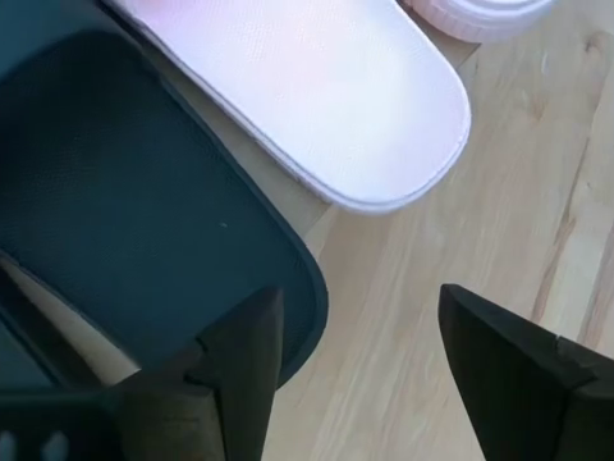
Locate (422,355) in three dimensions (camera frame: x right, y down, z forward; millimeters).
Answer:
(95, 102, 334)

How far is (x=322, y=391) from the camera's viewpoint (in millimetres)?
325

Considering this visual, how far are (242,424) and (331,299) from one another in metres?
0.261

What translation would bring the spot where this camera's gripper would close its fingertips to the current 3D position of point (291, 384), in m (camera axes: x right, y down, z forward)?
(-0.028, 0.100, 0.213)

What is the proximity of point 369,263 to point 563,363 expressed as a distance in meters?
0.271

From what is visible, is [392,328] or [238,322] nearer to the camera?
[238,322]

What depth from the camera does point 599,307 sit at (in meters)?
0.350

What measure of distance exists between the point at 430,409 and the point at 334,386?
8.3 cm

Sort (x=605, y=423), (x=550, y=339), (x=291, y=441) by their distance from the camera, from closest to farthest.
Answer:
(x=605, y=423), (x=550, y=339), (x=291, y=441)

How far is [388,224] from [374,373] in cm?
12.1

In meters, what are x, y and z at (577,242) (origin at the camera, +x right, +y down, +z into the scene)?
(0.240, 0.011, 0.352)

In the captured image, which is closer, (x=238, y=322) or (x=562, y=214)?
(x=238, y=322)

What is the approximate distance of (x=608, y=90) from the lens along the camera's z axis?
1.183 ft

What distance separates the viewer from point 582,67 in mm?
360

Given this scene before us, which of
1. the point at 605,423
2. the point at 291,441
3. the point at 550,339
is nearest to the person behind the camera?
the point at 605,423

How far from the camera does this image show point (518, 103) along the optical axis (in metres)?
0.353

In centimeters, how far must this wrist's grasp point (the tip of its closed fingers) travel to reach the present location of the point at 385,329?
23.6

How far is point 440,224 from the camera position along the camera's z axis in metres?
0.341

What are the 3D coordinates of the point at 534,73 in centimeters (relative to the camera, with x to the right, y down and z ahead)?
(20.2, -13.9, 35.5)

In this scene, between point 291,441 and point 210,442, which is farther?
point 291,441

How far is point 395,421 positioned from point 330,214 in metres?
0.176

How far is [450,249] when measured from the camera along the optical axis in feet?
1.118

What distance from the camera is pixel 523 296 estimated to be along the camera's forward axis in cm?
34.4

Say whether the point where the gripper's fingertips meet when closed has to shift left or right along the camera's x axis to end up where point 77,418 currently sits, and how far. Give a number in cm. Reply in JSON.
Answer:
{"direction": "left", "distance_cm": 3.6}

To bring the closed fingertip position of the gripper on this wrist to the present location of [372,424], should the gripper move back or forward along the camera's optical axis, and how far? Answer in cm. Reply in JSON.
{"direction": "forward", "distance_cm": 21.9}

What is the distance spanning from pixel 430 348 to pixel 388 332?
39 mm

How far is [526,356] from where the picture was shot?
6.7 cm
